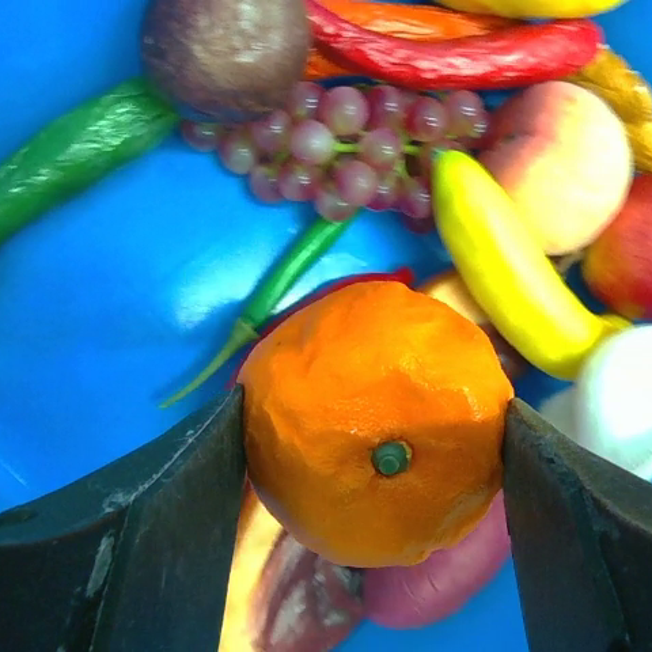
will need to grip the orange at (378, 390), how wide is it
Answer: About 6.2 cm, judging by the image.
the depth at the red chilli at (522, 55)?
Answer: Depth: 25.2 cm.
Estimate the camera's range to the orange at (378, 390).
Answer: 12.4 cm.
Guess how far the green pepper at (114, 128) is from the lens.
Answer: The green pepper at (114, 128) sits about 22.2 cm away.
